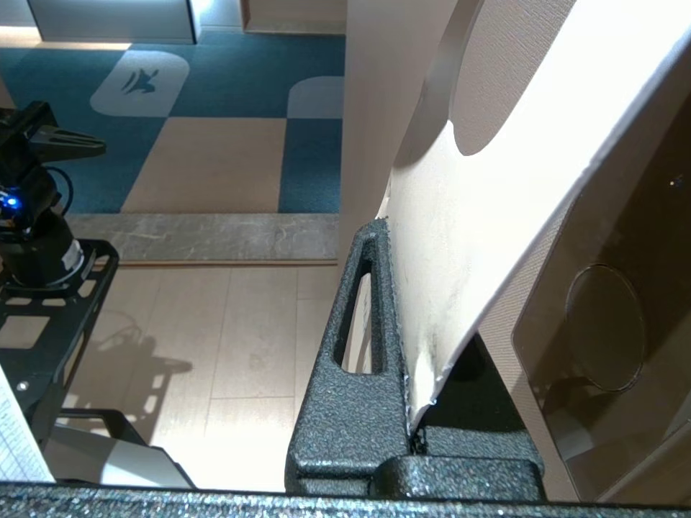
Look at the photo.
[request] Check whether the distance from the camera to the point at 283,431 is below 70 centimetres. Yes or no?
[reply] no
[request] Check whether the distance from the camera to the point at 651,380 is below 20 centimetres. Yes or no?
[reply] yes
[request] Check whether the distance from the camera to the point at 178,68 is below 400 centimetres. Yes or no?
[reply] yes
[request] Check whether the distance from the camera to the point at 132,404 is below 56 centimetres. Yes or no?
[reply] no
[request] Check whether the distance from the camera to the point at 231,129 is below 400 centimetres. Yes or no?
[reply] yes
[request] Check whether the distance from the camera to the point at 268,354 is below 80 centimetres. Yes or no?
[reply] no
